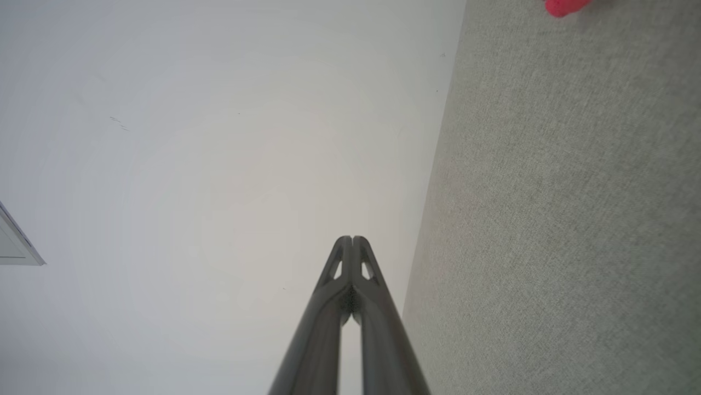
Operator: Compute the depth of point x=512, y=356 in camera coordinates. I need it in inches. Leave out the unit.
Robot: 8.1
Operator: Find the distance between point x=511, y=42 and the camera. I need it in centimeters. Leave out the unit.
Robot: 20.2
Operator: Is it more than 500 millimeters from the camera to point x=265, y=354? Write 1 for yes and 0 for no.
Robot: 1
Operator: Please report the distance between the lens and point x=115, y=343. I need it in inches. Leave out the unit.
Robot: 26.7
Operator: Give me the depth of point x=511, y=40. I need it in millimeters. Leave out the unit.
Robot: 201
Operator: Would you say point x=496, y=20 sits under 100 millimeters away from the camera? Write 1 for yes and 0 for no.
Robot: 0
